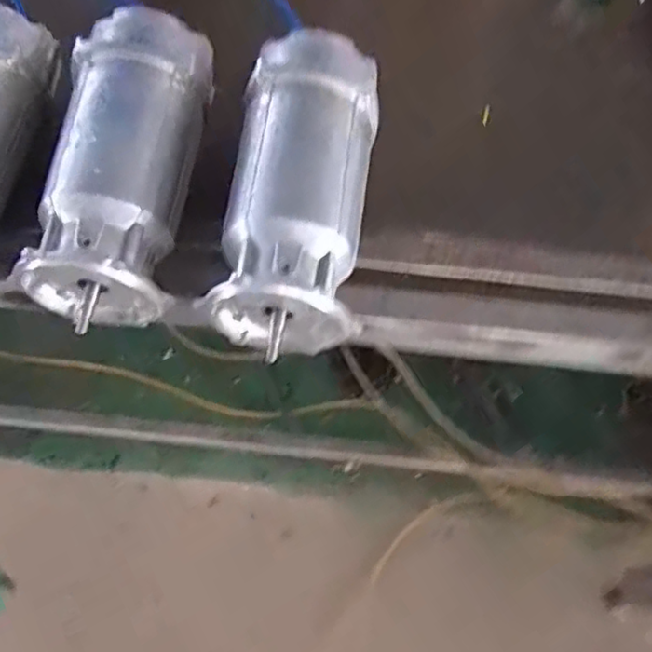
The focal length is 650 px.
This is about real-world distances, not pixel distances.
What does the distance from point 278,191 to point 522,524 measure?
1044mm

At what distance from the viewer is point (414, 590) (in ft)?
4.279

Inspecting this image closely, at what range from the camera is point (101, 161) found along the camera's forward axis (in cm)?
57.9

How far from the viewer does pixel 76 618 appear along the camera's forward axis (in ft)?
4.039

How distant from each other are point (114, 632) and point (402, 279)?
972 millimetres

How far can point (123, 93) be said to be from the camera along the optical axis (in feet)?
1.976

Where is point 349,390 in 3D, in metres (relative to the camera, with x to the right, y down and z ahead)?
(0.053, 0.143, 1.440)

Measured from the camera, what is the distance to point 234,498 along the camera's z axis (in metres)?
1.361

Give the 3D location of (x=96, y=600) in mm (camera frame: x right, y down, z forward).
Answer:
(-443, 529, 1253)

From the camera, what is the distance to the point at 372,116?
2.056ft

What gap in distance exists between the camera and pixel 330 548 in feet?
4.397

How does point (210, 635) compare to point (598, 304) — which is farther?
point (210, 635)

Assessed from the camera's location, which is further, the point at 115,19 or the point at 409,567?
the point at 409,567

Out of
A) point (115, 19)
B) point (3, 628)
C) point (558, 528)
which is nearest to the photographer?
point (115, 19)

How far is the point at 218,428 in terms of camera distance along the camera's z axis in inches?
51.34

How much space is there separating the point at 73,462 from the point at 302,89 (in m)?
1.077

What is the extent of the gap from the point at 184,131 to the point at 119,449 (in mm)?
918

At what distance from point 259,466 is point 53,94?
88.7cm

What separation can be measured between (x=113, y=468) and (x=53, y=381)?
9.97 inches

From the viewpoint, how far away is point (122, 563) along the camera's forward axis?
50.65 inches

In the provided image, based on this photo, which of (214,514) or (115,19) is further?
(214,514)

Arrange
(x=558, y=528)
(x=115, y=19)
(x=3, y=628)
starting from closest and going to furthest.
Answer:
(x=115, y=19) < (x=3, y=628) < (x=558, y=528)

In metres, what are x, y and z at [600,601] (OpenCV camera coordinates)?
(0.525, 0.527, 1.244)
